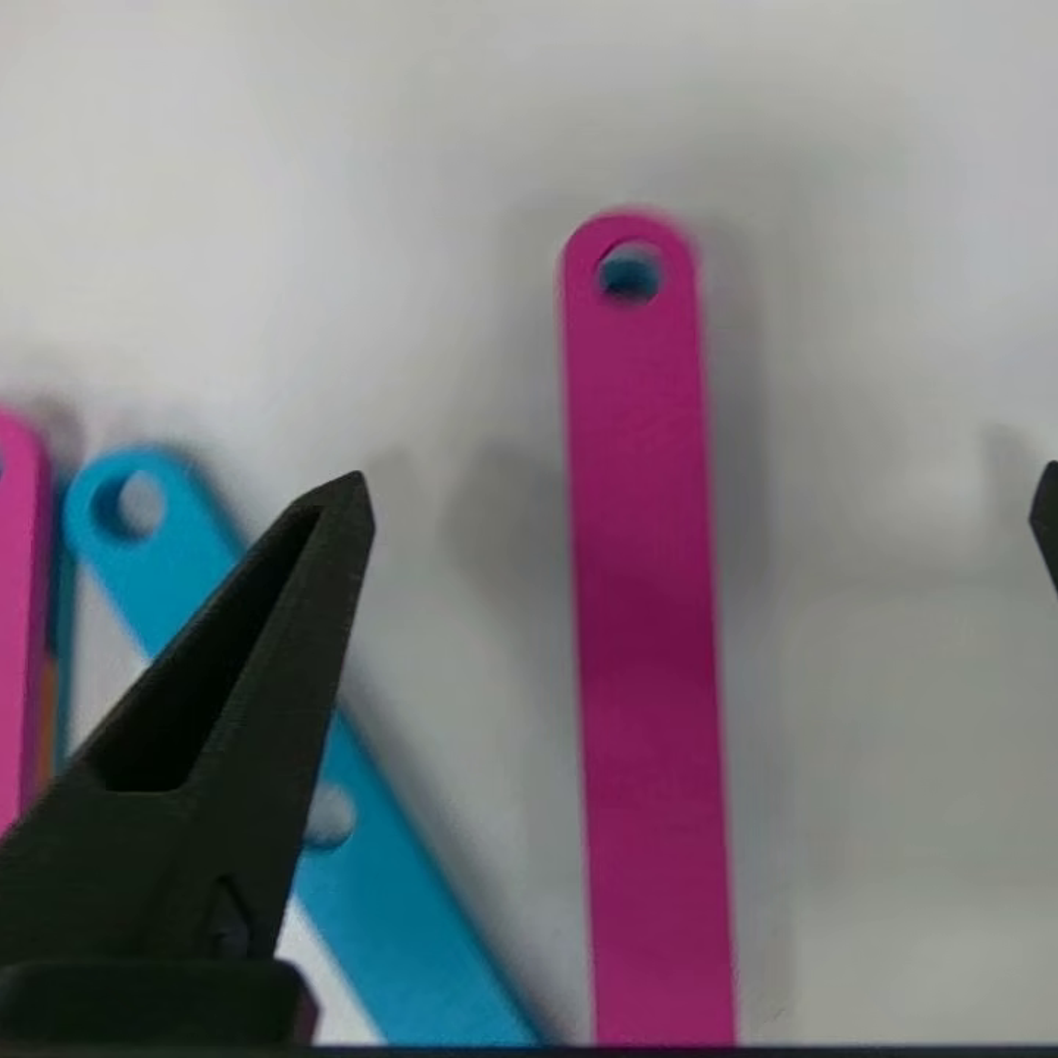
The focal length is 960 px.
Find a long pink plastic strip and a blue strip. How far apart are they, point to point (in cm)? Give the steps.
Long pink plastic strip: pixel (632, 340), depth ≈ 13.3 cm
Blue strip: pixel (410, 952), depth ≈ 13.1 cm
Gap in the image plane ≈ 9.0 cm
Depth gap = 13.3 - 13.1 = 0.2 cm
Total distance = sqrt(gap in the image plane^2 + depth gap^2) = sqrt(9.0^2 + 0.2^2) = 9.0 cm
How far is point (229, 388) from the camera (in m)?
0.14
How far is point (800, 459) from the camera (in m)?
0.15
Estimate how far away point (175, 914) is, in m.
0.07
